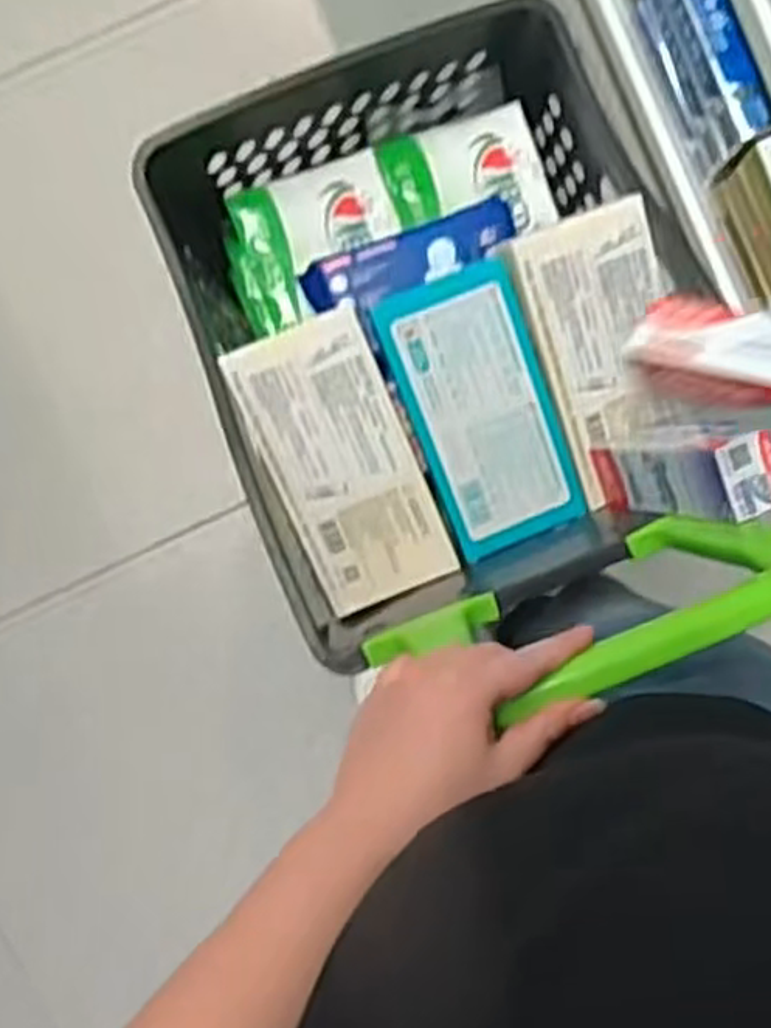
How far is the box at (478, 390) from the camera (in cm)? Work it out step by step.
Edge pixels: (436, 279), (535, 540)
Real size ≈ 23.4 cm
Size in the image = √((535 - 436)² + (540 - 279)²) = 279 px
Focal length ≈ 1020 px
Distance = focal length × real size / size in the image = 1020 × 23.4 / 279 = 85.5 cm
